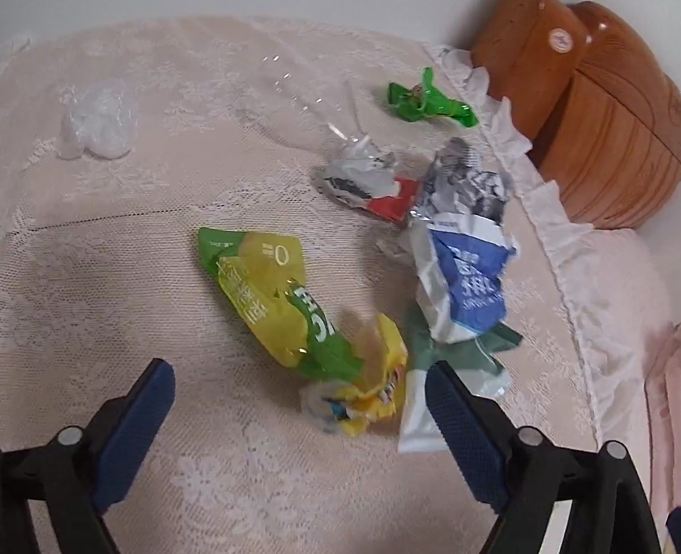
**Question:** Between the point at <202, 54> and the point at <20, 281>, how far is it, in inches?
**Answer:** 10.5

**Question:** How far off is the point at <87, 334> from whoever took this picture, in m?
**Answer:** 0.156

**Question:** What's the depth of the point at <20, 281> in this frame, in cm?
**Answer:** 14.8

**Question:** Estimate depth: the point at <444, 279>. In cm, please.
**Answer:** 18.2

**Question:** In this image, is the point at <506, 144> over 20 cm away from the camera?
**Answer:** Yes

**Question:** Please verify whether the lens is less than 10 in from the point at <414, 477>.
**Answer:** Yes

